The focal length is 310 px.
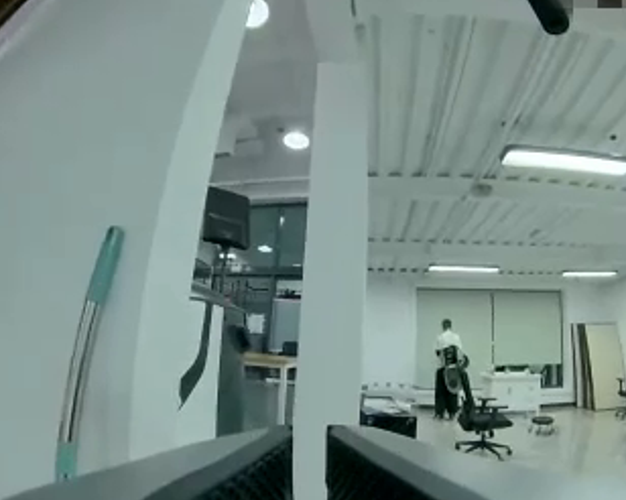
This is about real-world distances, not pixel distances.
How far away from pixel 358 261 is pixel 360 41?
1352 mm

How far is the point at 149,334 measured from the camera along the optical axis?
0.318 metres

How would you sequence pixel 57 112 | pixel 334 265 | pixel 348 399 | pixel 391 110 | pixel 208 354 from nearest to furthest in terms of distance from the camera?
pixel 57 112 < pixel 208 354 < pixel 348 399 < pixel 334 265 < pixel 391 110

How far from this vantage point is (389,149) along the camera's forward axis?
8.468 feet

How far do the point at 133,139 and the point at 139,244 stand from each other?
0.171m

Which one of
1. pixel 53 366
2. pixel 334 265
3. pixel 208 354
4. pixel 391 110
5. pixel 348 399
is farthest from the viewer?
pixel 391 110

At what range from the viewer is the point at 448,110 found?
2041mm

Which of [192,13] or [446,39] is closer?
[192,13]

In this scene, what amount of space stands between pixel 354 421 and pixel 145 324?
0.897 metres

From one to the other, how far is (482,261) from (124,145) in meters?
4.733

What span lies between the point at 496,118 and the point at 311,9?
5.295ft

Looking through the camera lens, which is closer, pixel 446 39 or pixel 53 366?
pixel 53 366

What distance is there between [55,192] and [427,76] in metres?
2.088

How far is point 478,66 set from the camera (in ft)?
5.407

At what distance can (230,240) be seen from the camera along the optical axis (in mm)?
1613

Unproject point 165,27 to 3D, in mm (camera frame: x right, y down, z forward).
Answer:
(-272, -426, 480)

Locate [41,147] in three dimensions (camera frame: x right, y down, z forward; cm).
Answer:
(-50.3, -20.4, 44.8)

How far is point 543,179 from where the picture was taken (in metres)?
2.643

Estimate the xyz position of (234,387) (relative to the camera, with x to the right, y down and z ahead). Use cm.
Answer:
(-27.3, 47.7, 98.0)

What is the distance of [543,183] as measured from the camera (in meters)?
2.685

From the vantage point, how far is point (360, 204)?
1213 mm

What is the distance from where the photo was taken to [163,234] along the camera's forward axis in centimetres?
35.3

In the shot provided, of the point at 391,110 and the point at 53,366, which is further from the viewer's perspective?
the point at 391,110
